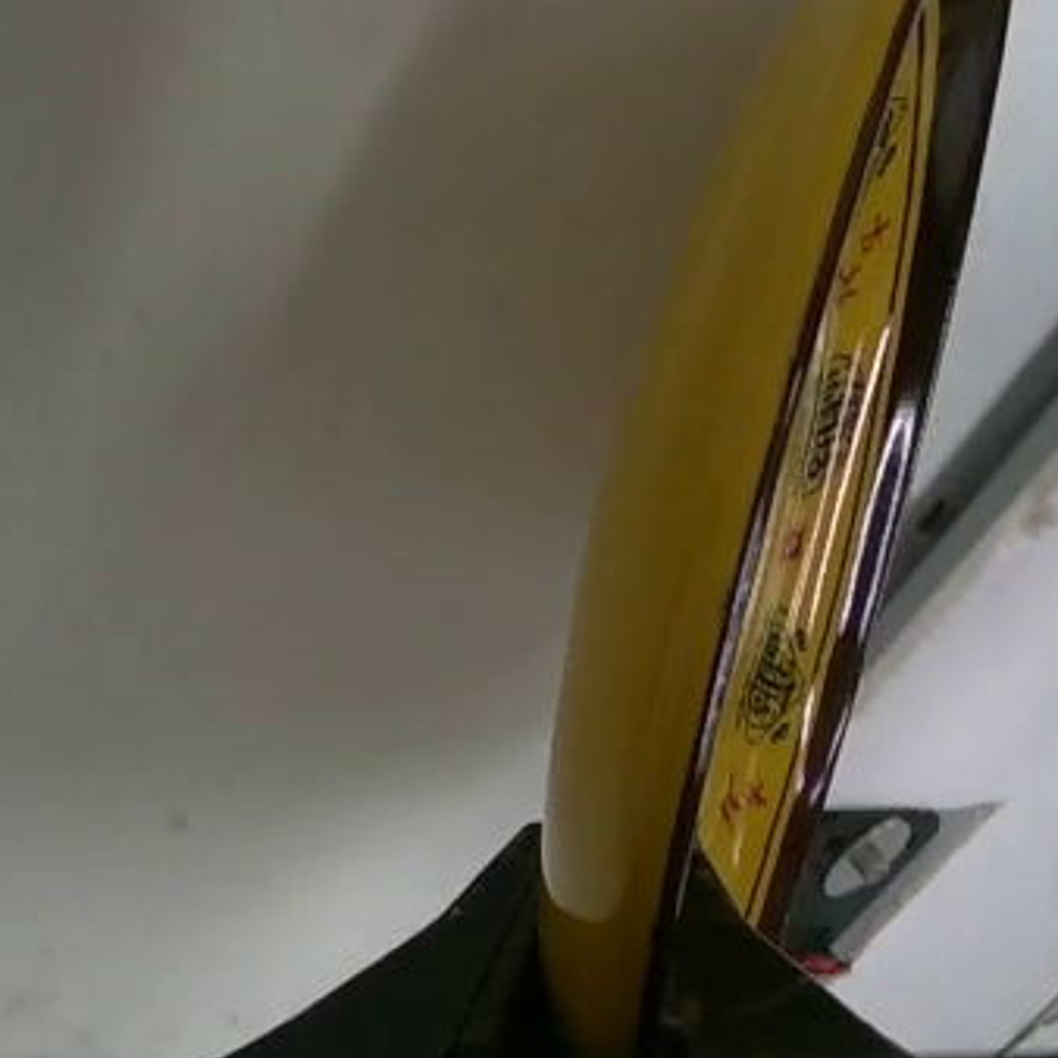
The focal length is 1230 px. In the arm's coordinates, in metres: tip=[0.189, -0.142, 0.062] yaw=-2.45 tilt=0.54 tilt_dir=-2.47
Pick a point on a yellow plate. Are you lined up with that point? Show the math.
Yellow plate: at (752, 493)
Spot straight below the gripper: (416, 584)
Offset right in the picture ≈ 0.002 m
Offset up in the picture ≈ 0.072 m
Picture right, in the arm's axes = (cos(yaw), sin(yaw)) = (cos(-2.45), sin(-2.45)) = (-0.770, -0.638)
Picture up, in the arm's axes = (-sin(yaw), cos(yaw)) = (0.638, -0.770)
Move = offset right · picture right + offset up · picture up = 0.002 · (-0.770, -0.638) + 0.072 · (0.638, -0.770) = (0.044, -0.057) m
Target = tip + move = (0.189, -0.142) + (0.044, -0.057) = (0.233, -0.199) m
Distance to move = √(0.044² + (-0.057)²) = 0.072 m
Lined up (within 0.02 m)? 0.072 ≥ 0.02, so no
